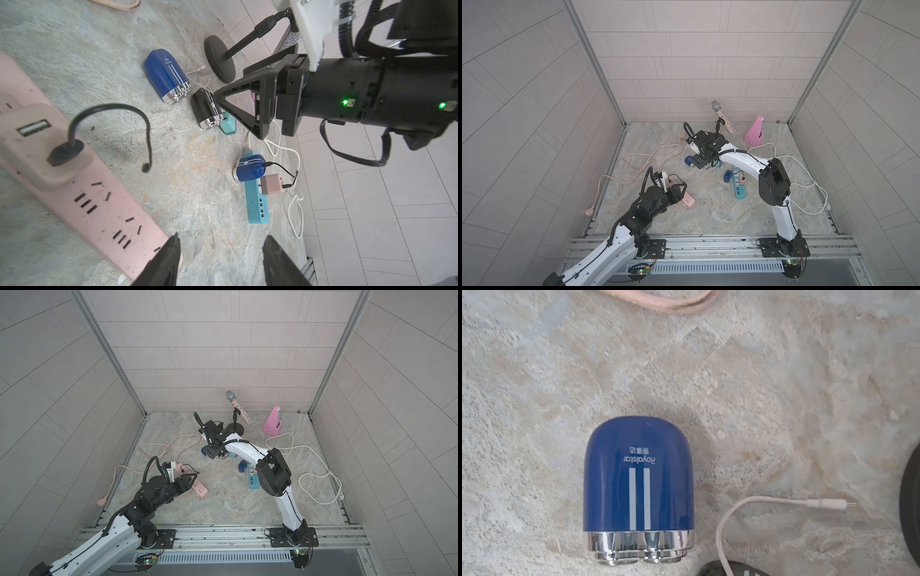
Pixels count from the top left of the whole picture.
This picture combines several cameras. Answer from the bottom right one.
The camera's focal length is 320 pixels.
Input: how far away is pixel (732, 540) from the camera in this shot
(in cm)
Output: 18.8 centimetres.
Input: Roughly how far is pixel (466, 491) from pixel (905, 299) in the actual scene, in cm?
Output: 30.1 centimetres.
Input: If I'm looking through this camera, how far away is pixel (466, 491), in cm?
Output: 17.2 centimetres.
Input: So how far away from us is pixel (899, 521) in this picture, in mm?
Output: 207 millimetres.
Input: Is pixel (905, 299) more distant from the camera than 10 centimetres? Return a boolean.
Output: True
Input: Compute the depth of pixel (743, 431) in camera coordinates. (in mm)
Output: 202 millimetres.
